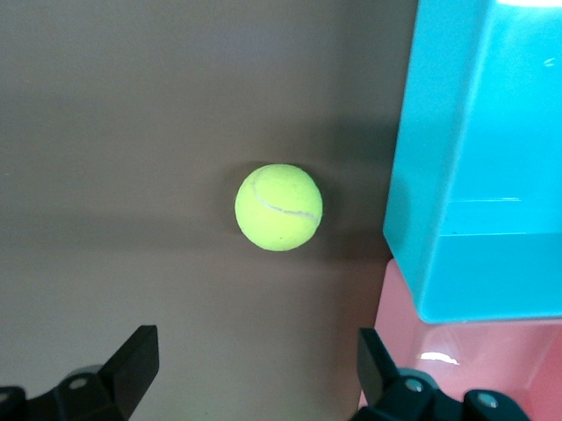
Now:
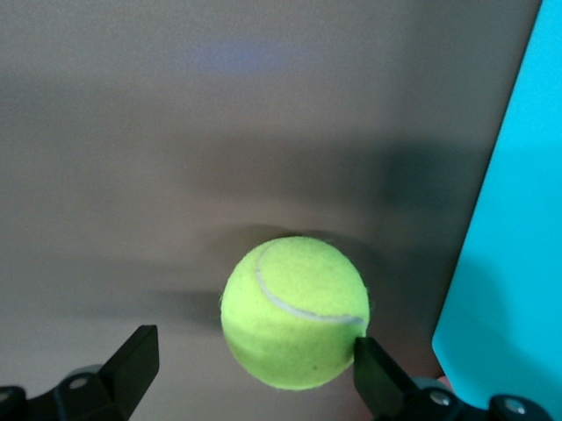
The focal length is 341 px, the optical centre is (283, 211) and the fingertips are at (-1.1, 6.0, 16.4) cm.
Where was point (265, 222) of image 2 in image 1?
[259, 159]
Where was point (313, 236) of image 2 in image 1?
[291, 164]
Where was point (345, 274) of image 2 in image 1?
[304, 189]
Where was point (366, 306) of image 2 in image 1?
[319, 209]
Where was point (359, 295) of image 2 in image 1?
[313, 202]
